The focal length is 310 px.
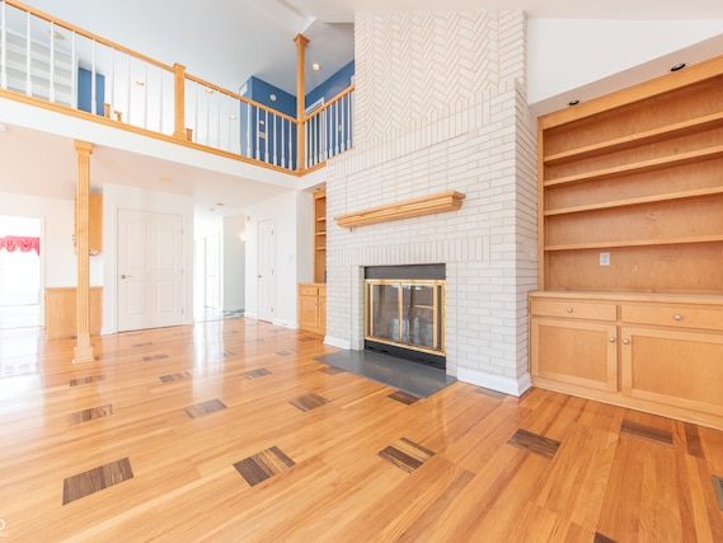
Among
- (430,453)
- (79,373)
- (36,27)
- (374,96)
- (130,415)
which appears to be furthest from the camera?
(36,27)

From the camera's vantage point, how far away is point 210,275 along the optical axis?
8.73m

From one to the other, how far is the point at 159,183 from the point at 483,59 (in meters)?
4.93

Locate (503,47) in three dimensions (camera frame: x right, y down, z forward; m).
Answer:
(1.19, -1.86, 2.52)

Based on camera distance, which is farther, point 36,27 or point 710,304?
point 36,27

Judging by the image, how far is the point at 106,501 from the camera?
4.29 ft

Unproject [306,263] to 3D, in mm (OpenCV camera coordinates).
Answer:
(-923, -130, 5398)

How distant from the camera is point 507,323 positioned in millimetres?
2391

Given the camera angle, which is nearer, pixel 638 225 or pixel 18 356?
pixel 638 225

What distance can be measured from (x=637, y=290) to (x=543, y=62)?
6.54 feet

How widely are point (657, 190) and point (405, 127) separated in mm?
2231

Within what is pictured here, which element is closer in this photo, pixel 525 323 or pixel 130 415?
pixel 130 415

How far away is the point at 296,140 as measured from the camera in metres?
5.68

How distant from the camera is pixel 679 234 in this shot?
2.23 m

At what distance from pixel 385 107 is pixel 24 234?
1171cm

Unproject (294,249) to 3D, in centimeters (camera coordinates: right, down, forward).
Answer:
(-113, -37, 533)

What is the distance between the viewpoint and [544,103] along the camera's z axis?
8.19 feet

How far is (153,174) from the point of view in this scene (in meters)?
4.64

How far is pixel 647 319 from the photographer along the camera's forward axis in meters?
1.98

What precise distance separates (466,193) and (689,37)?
162 centimetres

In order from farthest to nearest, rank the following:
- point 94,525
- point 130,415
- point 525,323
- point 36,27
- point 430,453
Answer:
point 36,27
point 525,323
point 130,415
point 430,453
point 94,525

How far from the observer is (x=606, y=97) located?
2369 mm

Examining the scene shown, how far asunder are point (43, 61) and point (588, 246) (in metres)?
9.23
